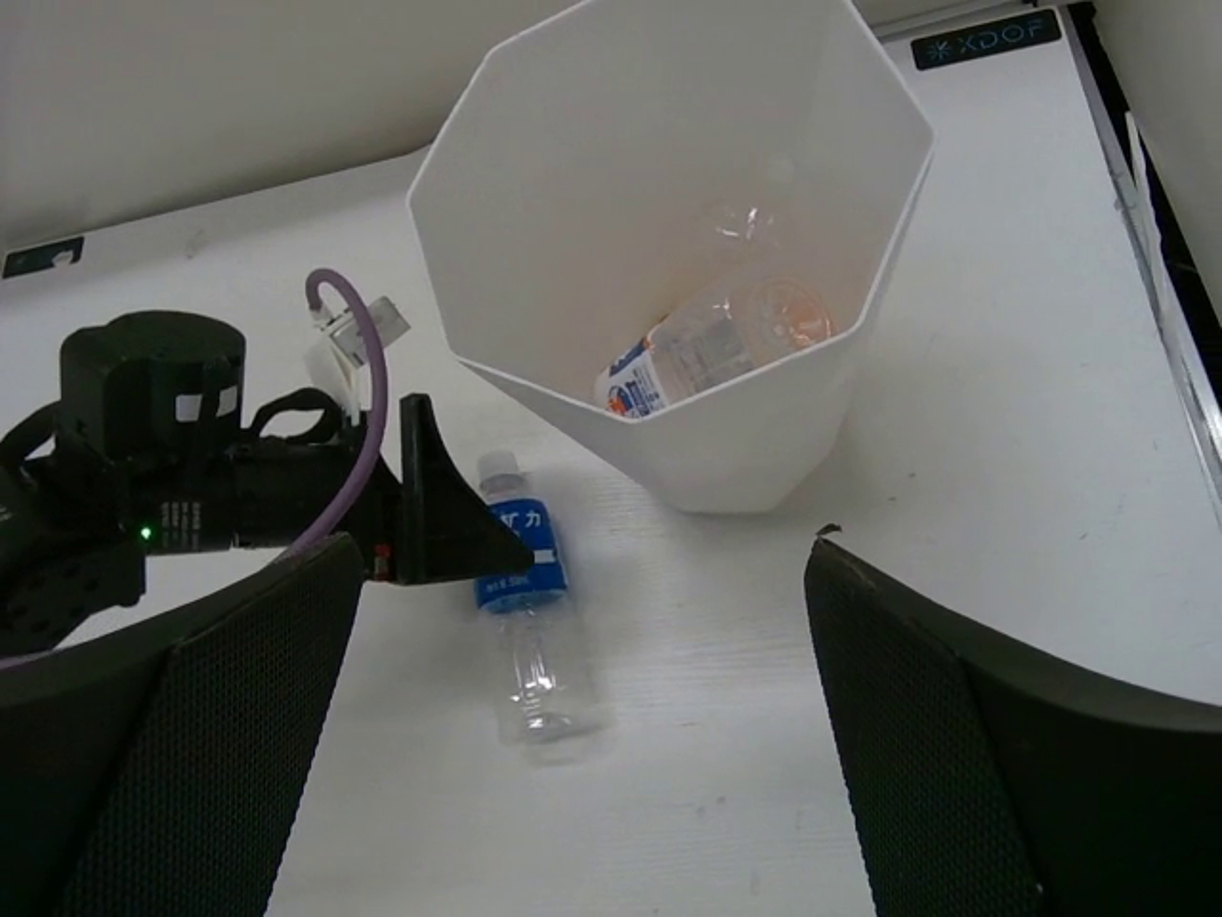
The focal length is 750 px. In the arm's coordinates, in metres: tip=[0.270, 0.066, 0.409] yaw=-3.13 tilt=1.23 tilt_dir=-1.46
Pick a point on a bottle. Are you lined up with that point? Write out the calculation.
Bottle: pixel (545, 696)
Where the gripper would land, going straight down: (759, 676)
Offset right in the image: about -0.155 m
Offset up in the image: about -0.012 m
Image right, in the arm's axes = (cos(yaw), sin(yaw)) = (cos(-3.13), sin(-3.13)) = (-1.000, -0.012)
Image up, in the arm's axes = (-sin(yaw), cos(yaw)) = (0.012, -1.000)
Move = offset right * image right + offset up * image up = -0.155 * (-1.000, -0.012) + (-0.012) * (0.012, -1.000) = (0.155, 0.014) m
Goal = tip + move = (0.270, 0.066) + (0.155, 0.014) = (0.425, 0.080) m
Length of the move = sqrt(0.155^2 + 0.014^2) = 0.156 m
Lined up (within 0.02 m)? 0.156 >= 0.02, so no
